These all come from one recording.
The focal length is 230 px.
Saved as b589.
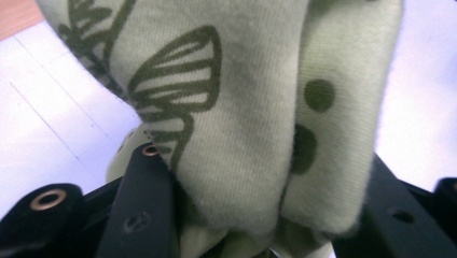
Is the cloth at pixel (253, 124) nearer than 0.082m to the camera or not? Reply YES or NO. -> YES
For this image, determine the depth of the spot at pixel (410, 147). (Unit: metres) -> 0.251m
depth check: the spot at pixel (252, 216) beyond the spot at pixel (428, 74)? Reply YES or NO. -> NO
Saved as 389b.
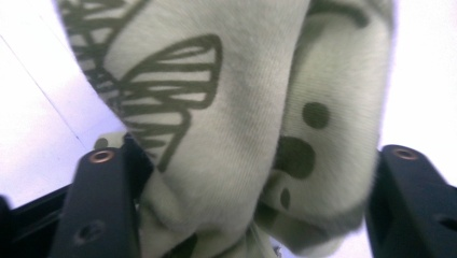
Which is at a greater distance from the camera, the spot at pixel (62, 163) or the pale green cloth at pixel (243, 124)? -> The spot at pixel (62, 163)
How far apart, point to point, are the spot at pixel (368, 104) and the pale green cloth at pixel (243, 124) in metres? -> 0.033m
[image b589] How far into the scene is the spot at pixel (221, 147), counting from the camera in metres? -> 0.060m
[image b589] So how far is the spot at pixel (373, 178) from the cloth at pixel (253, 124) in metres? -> 0.042m
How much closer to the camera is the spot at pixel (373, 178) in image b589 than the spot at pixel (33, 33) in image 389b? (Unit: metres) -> 0.111m
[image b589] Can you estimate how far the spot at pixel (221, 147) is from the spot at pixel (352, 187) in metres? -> 0.033m
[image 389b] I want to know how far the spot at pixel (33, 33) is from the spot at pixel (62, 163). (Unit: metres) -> 0.110m
